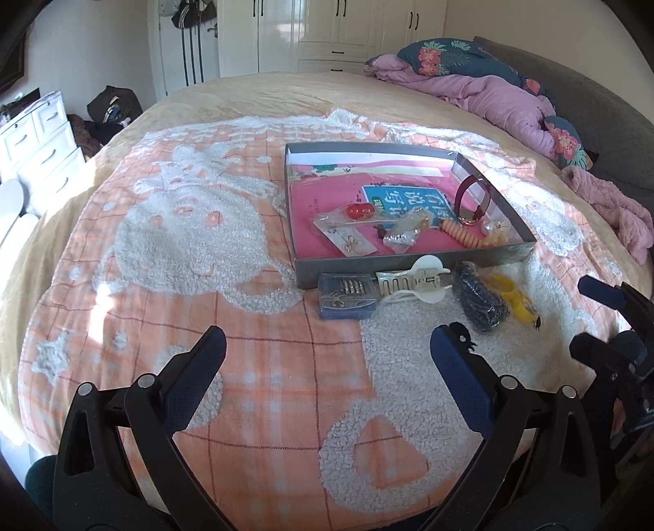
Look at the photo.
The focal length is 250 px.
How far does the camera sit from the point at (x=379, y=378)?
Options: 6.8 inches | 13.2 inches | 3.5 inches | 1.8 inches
6.8 inches
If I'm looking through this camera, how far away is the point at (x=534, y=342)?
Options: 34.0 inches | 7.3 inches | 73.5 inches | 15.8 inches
7.3 inches
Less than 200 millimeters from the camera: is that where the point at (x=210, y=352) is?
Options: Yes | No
Yes
